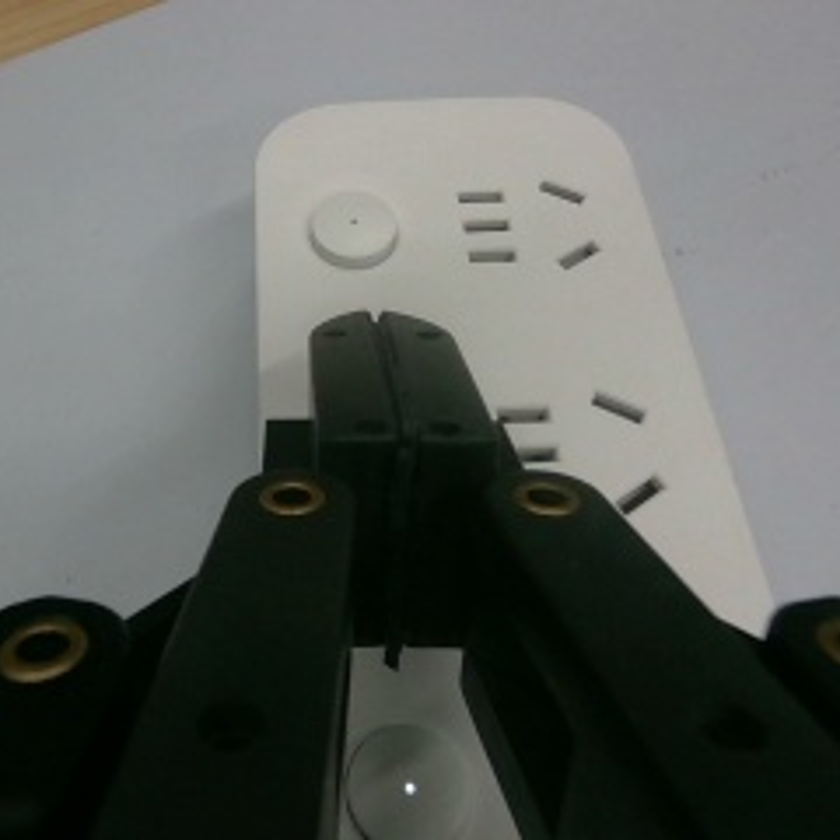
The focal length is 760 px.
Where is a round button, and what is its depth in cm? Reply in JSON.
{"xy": [355, 225], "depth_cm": 13.2}
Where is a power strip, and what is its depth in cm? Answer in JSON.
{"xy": [453, 208], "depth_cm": 13.5}
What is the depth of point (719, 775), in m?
0.048
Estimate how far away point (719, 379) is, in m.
0.153
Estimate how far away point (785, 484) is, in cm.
14.3
